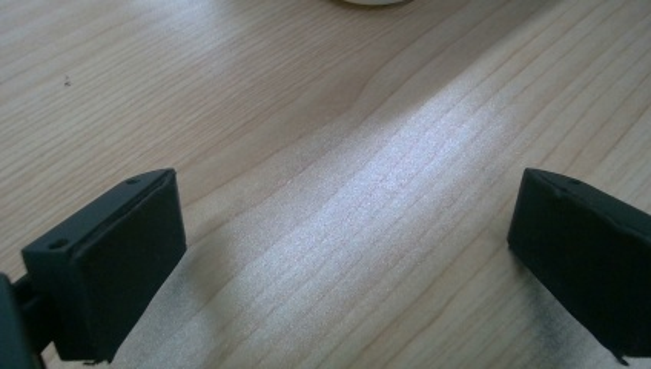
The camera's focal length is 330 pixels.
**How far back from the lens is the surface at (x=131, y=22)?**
14.9 cm

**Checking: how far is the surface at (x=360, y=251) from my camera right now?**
10.1 cm

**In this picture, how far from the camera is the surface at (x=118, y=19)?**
15.1 cm

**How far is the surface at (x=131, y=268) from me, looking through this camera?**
6.7 cm

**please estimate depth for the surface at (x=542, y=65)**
12.4 cm

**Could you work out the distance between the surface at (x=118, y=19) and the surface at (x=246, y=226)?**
12.1 cm

